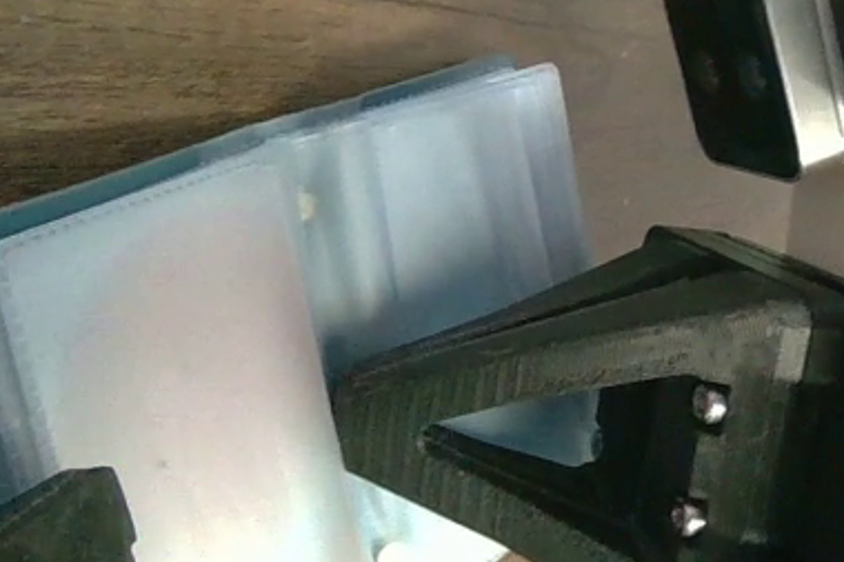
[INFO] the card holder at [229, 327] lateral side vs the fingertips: left
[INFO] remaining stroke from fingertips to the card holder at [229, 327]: 3.5 centimetres
